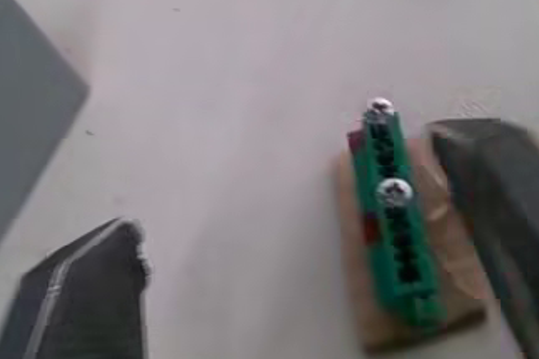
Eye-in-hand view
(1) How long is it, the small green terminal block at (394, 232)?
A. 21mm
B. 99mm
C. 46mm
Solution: C
